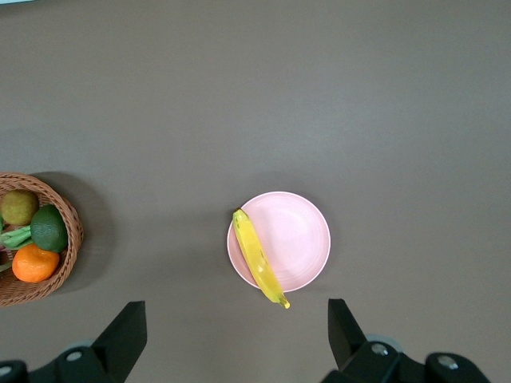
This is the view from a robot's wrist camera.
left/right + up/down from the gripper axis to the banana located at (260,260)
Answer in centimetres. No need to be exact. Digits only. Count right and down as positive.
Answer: 2, 11
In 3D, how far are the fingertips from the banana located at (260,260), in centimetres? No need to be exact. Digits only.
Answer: 41
